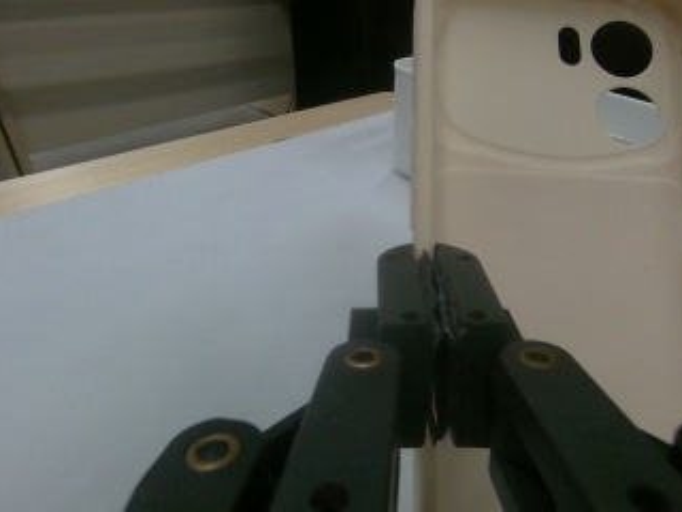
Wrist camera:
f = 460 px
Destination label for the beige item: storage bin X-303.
Along the viewing direction, how far away is the case wall seen at (425,184)? Use millimetres. Roughly is fine.
Around 99 millimeters
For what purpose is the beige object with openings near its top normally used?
It is normally used to protect a mobile phone from scratches and impacts.
Please report the distance between the lens and pixel (22,361). Use millimetres. Roughly is fine.
Around 238 millimeters
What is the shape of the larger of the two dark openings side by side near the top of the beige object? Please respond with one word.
Circular
distance from camera to pixel (186,412)? Use millimetres. Roughly is fine.
Around 218 millimeters
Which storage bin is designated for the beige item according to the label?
The beige item is designated for storage bin X-303.
What's the distance to pixel (60,163) from the camera position? Use millimetres. Roughly is fine.
Around 1393 millimeters
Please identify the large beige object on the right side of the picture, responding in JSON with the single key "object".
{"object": "phone case"}
